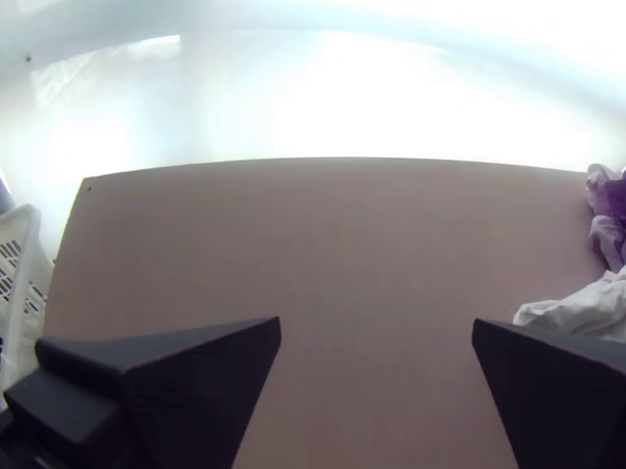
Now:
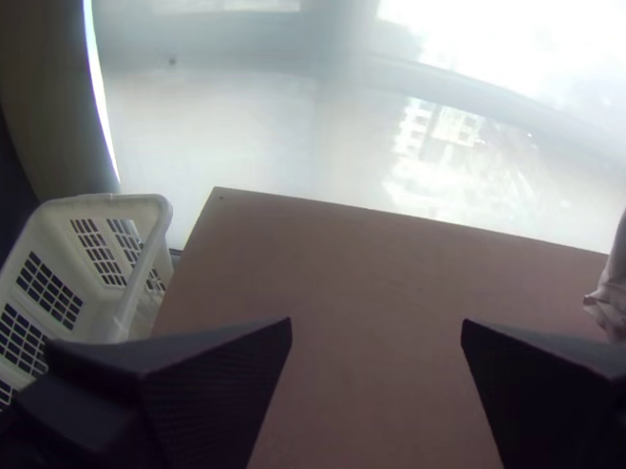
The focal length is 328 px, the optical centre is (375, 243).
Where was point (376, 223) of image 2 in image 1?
[254, 171]
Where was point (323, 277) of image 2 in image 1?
[195, 248]
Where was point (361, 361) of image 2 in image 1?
hidden
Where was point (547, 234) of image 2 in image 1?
[469, 151]
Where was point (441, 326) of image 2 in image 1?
[345, 277]
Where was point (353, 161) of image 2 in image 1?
[229, 110]
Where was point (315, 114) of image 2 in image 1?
[177, 68]
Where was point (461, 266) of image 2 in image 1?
[361, 200]
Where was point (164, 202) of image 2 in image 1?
[32, 210]
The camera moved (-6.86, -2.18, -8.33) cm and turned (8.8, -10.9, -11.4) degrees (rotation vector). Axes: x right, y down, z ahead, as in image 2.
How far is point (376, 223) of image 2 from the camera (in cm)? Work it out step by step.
In image 1: (254, 171)
Lens distortion: too large to triangulate
Depth by eye ~ 53.7 cm
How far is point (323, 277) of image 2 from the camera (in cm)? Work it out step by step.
In image 1: (195, 248)
Lens distortion: too large to triangulate
Depth by eye ~ 44.8 cm
